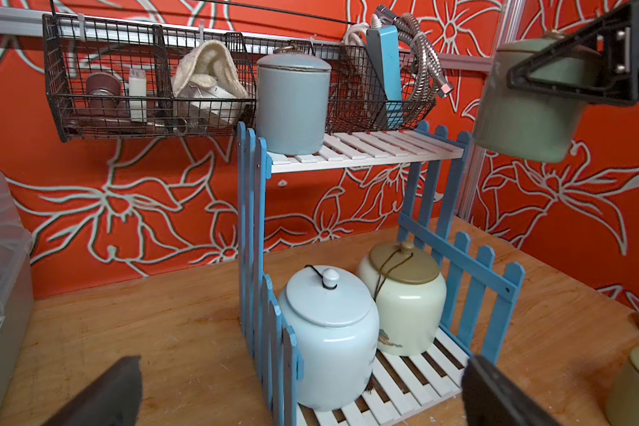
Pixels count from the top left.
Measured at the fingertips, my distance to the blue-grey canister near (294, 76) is 26.3 centimetres.
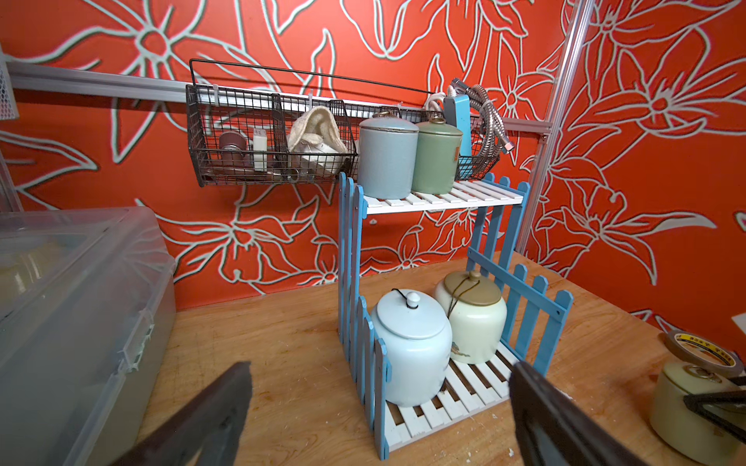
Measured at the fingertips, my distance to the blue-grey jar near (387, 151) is 25.9 centimetres.
